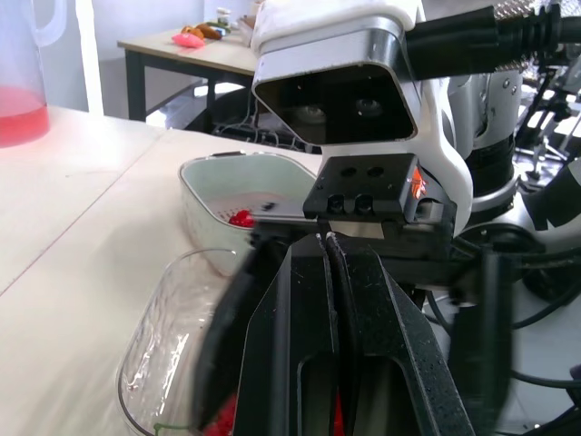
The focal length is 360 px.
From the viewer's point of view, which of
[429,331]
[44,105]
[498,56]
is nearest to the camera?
[429,331]

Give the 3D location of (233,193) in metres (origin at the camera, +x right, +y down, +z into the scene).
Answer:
(-0.076, -0.031, 0.459)

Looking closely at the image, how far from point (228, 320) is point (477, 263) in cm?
8.0

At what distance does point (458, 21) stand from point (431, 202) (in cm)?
5.7

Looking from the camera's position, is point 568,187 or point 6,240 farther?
point 6,240

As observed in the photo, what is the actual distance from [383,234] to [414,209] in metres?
0.01

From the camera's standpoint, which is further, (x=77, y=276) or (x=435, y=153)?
(x=77, y=276)

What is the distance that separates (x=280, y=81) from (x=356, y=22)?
23 mm

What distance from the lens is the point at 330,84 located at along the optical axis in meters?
0.09

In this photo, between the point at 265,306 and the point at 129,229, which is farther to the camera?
the point at 129,229

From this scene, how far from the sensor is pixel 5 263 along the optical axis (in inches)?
13.21

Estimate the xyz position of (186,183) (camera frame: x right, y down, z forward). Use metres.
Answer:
(-0.105, -0.033, 0.354)

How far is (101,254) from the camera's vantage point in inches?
14.37

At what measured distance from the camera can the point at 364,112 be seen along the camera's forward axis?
0.335ft

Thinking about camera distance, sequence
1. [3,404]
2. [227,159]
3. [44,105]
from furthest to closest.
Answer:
[44,105] > [227,159] > [3,404]

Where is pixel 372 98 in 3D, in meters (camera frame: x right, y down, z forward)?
(0.021, -0.031, 0.094)

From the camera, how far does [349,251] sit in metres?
0.08

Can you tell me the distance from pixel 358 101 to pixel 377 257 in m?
0.04

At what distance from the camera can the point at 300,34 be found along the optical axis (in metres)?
0.09

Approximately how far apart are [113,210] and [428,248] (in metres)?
0.41

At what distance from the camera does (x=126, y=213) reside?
43.2cm

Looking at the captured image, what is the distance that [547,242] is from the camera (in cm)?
27.1

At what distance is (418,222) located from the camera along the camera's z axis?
11.3 cm
